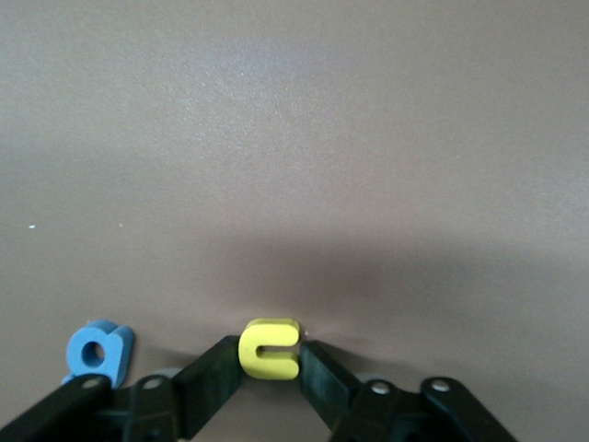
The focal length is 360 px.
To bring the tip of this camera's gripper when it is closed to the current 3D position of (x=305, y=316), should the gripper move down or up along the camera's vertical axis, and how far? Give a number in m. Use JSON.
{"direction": "up", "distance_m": 0.021}

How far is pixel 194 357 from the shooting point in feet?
0.500

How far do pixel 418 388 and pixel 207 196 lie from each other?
0.387 ft

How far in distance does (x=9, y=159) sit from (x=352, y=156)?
145 millimetres

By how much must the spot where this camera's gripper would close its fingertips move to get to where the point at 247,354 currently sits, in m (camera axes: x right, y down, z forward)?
(-0.009, -0.007, -0.023)

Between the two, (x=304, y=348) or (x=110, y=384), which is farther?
(x=304, y=348)

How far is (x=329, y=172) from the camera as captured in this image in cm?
14.3

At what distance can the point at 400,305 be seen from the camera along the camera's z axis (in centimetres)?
14.5

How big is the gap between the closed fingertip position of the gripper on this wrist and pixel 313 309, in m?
0.034

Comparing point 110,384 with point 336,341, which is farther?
point 336,341

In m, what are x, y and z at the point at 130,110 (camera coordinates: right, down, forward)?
(-0.069, -0.046, 0.146)

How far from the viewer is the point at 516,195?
13.9 cm

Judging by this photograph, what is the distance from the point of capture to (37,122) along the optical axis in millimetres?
149

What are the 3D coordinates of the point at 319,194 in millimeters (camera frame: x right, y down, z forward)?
(9, -11, 144)

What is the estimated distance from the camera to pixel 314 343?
0.144 metres

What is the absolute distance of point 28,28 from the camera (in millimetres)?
146

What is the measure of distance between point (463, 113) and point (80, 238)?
6.53 inches

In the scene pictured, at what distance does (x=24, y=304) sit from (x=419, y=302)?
0.559ft

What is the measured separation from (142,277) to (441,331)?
0.127 m

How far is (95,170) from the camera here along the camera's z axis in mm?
149

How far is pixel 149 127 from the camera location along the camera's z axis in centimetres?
14.6

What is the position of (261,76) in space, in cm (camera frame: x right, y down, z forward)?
(-1.4, -5.8, 14.2)

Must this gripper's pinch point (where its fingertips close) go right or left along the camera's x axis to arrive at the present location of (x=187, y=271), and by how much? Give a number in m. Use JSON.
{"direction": "left", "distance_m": 0.035}

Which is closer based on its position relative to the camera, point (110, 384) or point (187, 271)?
point (110, 384)

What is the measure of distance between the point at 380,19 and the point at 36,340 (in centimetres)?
19.9
